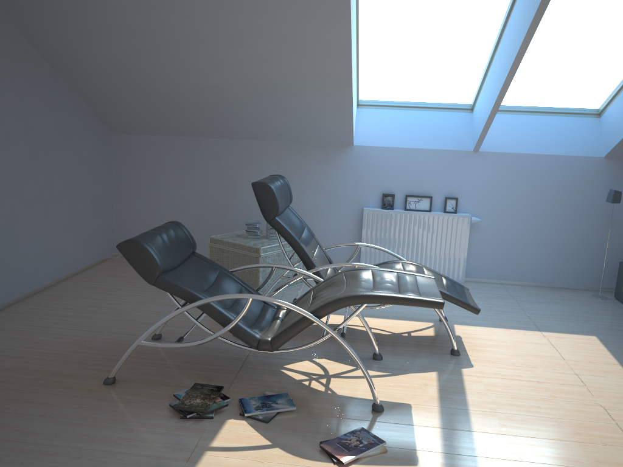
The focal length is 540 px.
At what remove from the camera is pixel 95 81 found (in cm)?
534

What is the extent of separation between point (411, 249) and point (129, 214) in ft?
11.3

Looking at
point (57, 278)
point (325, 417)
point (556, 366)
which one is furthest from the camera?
point (57, 278)

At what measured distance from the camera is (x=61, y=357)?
150 inches

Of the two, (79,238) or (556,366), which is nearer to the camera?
(556,366)

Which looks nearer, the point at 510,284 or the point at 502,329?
the point at 502,329

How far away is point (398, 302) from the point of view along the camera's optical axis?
3.20 m

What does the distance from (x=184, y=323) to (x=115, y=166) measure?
283 cm

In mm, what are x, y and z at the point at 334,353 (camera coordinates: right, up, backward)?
(173, -910, -4087)

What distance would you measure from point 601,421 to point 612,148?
343cm

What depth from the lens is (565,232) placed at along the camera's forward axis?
6.05 metres

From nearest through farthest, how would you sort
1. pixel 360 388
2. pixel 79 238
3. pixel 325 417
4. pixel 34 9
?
pixel 325 417 → pixel 360 388 → pixel 34 9 → pixel 79 238

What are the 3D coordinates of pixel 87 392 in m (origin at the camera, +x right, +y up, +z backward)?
(-1.39, -0.99, -3.34)

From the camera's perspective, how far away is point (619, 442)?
305 centimetres

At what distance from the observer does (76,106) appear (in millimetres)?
5655

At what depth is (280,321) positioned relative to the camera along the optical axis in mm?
3770

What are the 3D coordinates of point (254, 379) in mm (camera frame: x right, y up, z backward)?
(-385, -979, -3610)

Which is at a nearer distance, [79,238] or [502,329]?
[502,329]

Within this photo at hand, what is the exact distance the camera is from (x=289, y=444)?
289 cm

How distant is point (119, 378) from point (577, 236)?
5008 mm

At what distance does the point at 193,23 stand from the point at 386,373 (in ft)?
10.2

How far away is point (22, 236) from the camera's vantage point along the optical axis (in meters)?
4.91

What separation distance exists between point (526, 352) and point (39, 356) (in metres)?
3.65
